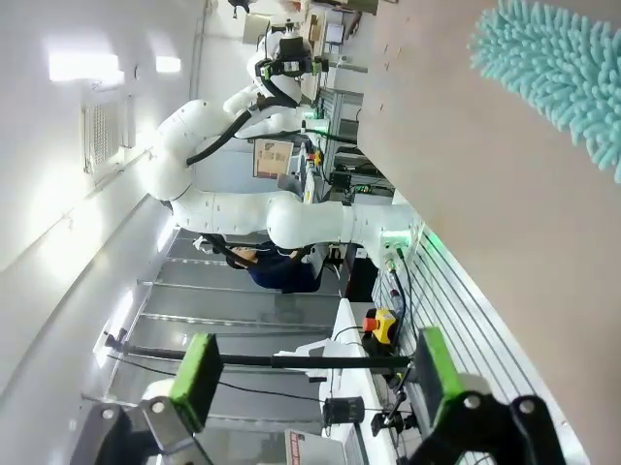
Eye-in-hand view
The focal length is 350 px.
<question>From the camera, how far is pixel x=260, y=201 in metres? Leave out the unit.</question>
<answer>0.92</answer>
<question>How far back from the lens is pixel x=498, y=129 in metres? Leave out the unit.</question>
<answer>0.38</answer>
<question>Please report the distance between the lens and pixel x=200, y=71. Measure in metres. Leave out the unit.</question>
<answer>5.48</answer>
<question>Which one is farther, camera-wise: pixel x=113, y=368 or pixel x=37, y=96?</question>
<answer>pixel x=113, y=368</answer>
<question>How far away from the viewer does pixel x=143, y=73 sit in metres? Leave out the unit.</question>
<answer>3.34</answer>
